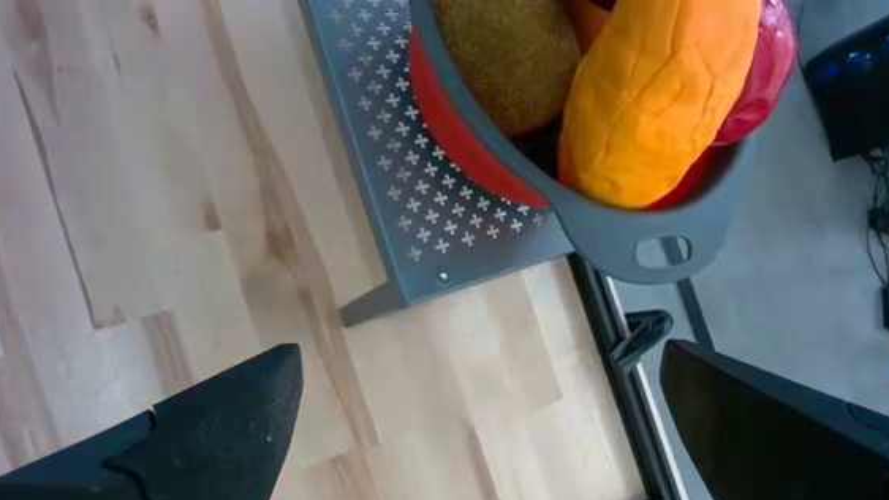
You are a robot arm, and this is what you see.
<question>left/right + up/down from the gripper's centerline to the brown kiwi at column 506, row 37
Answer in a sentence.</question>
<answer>The end effector points straight at the brown kiwi at column 506, row 37 after shifting 0.5 inches to the right and 2.9 inches up.</answer>
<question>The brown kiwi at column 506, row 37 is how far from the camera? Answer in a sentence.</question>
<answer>The brown kiwi at column 506, row 37 sits 7.6 inches from the camera.</answer>
